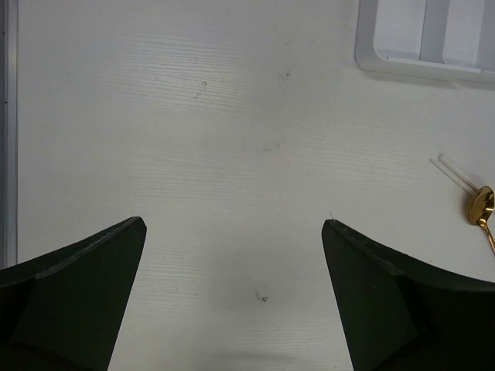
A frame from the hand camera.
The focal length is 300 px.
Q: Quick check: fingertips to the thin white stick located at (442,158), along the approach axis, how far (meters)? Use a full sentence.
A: Looking down the gripper's axis, the fingertips are behind the thin white stick located at (442,158) by 0.201 m.
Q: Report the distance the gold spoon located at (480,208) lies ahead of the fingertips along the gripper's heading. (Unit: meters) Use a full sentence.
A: In the gripper's forward direction, the gap from the tips to the gold spoon located at (480,208) measures 0.150 m.
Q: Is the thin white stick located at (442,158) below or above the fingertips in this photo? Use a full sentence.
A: The thin white stick located at (442,158) appears above the fingertips in the photo.
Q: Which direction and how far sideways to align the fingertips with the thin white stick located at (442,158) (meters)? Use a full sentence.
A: Compared with the fingertips, the thin white stick located at (442,158) sits off to the side by 0.264 m to the right.
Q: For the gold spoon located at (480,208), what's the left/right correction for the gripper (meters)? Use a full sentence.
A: The horizontal offset in the image from the tool tip to the gold spoon located at (480,208) is 0.314 m to the right.
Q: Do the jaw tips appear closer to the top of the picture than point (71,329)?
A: Yes.
